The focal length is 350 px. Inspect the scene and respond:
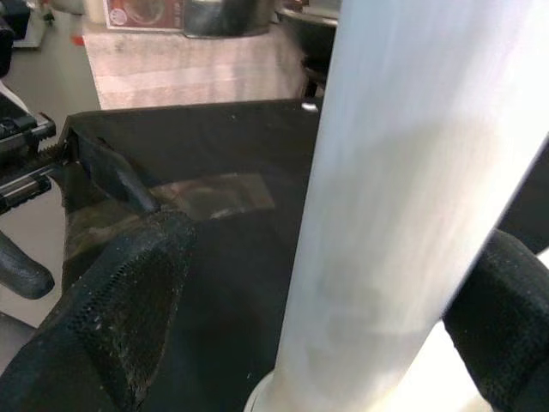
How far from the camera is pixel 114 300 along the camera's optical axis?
0.06m

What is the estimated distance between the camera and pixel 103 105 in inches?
29.92

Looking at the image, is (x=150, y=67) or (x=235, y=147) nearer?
(x=235, y=147)

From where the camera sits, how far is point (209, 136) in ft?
1.34

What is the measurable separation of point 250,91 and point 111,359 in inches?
34.17

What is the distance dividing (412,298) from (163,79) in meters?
0.82

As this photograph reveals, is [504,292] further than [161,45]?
No

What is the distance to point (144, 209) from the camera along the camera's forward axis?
200 mm

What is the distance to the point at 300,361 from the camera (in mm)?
83

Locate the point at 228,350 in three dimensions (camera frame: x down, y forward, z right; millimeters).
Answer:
(84, 197, -26)

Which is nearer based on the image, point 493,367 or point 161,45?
point 493,367

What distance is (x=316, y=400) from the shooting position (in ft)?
0.29

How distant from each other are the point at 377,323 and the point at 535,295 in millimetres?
29

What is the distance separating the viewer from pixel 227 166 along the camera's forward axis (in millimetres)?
356

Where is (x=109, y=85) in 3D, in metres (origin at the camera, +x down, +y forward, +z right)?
(-0.249, 0.740, -0.353)

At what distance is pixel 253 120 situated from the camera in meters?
0.45

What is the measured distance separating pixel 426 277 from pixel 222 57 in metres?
0.83
